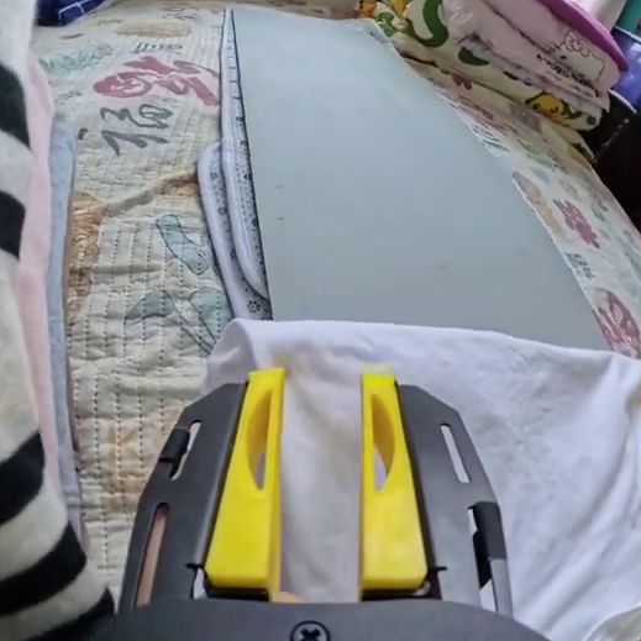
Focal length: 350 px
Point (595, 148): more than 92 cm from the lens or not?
Yes
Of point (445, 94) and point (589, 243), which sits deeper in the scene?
Point (445, 94)
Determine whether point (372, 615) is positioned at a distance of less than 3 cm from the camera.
No
